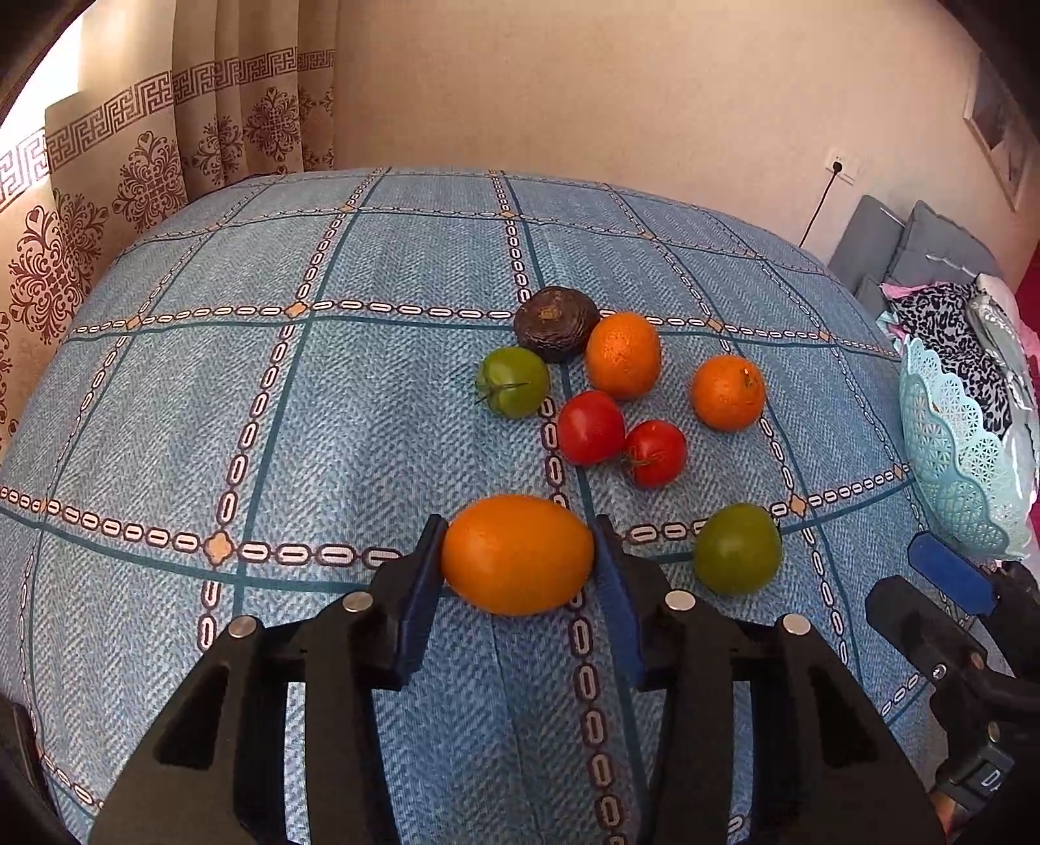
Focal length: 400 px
- The dark brown fruit at (x=554, y=324) is where the green fruit at (x=738, y=552) needs to go. Does it have to move closer to the camera or farther from the camera?
- farther
- To put the dark brown fruit at (x=554, y=324) at the green fruit at (x=738, y=552), which way in the frame must it move? Answer with up or down.
- down
- The orange-yellow fruit at (x=514, y=556) is fixed in place; which horizontal direction should the green fruit at (x=738, y=552) be shifted to reach it?
- left
- The location of the dark brown fruit at (x=554, y=324): how do I move the orange-yellow fruit at (x=514, y=556) there, using the camera's left/right, up/down and forward/back? Measure in mm. No need to be exact.
- right by 18 mm; up by 81 mm; forward by 82 mm
- Considering only width, is the orange-yellow fruit at (x=514, y=556) narrow enough to pass between fingers opened to 70 mm? (yes/no)
- yes
